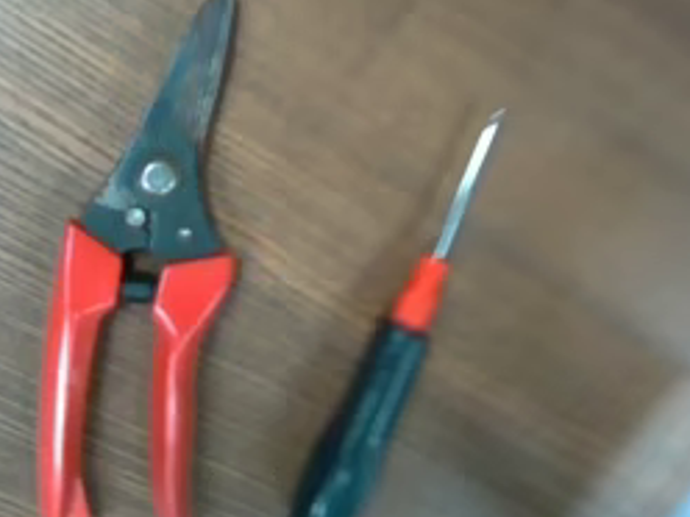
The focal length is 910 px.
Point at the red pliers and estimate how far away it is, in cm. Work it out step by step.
Pixel: (148, 254)
Edge pixels: (62, 253), (232, 279)
Span in the image = √((232 - 62)² + (279 - 253)²) = 172 px
Real span ≈ 5.0 cm
Distance = focal length × real span / span in the image = 910 × 5.0 / 172 = 26.5 cm
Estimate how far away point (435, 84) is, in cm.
28.7
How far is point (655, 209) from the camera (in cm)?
30.3
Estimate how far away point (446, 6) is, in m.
0.284
